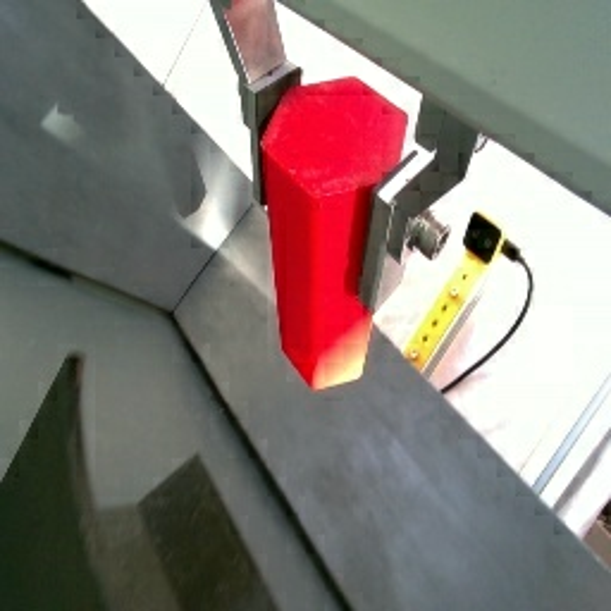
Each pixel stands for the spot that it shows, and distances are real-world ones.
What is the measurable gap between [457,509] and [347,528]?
10.5cm

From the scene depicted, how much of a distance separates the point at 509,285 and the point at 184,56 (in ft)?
2.67

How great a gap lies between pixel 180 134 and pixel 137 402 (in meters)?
0.28

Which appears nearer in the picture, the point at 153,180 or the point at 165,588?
the point at 165,588

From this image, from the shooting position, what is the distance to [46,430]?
0.14m

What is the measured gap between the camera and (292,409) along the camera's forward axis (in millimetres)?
382

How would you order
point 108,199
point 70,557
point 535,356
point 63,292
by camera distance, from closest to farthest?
point 70,557, point 63,292, point 108,199, point 535,356

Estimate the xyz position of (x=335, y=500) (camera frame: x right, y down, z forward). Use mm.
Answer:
(33, 129, 333)

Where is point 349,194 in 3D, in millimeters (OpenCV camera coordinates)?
(15, -25, 112)

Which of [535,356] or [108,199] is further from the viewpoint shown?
[535,356]

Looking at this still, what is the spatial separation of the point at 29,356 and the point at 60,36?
24.3 centimetres

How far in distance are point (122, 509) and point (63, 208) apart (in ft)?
0.76

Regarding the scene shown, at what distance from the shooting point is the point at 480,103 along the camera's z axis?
6.5 cm

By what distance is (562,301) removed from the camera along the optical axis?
463 mm

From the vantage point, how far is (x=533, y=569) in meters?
0.32

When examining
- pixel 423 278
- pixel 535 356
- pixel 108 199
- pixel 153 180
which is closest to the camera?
pixel 108 199

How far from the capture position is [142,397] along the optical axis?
30.2 cm

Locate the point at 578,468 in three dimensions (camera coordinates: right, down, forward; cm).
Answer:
(29.6, 12.7, 39.0)

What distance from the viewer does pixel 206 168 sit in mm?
509

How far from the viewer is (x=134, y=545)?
19.4 centimetres

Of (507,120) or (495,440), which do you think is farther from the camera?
(495,440)

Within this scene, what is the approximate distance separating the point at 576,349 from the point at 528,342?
0.162ft

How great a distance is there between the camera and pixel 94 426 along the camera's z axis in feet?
0.79
